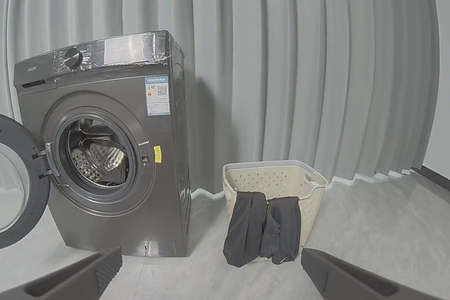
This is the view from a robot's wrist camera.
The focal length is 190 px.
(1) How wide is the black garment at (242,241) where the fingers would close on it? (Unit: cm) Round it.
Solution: It measures about 11 cm.
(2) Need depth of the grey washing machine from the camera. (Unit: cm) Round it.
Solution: Approximately 87 cm.
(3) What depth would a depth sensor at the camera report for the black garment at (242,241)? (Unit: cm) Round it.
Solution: Around 59 cm.
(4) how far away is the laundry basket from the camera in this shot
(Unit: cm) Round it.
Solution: Its depth is about 87 cm.
